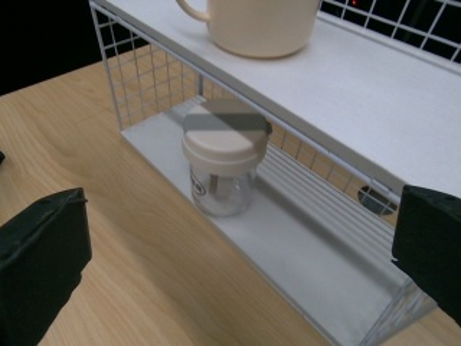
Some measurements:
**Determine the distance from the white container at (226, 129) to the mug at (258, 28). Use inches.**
About 3.8 inches.

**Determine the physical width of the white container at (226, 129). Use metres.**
That'd be about 0.071 metres.

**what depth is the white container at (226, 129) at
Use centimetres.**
Maybe 28.7 centimetres.

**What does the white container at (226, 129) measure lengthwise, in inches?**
It measures roughly 4.9 inches.

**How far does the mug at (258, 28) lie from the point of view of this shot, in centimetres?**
It's 21.2 centimetres away.

